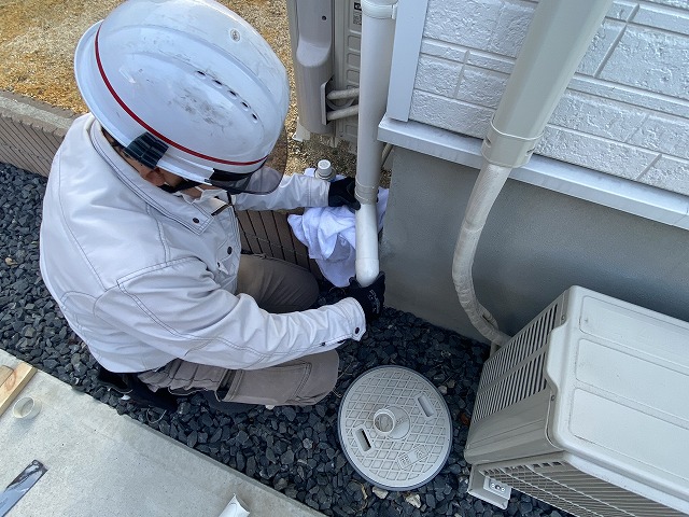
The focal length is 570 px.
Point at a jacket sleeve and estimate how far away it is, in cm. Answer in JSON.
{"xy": [220, 319], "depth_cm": 109.9}
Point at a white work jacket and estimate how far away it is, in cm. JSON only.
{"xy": [167, 266], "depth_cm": 104.2}
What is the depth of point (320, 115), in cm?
164.1
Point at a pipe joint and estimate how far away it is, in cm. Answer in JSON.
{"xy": [507, 148], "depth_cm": 94.3}
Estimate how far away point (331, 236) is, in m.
1.492
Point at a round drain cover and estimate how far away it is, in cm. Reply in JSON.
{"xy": [395, 428], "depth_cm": 149.7}
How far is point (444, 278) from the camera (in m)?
1.485
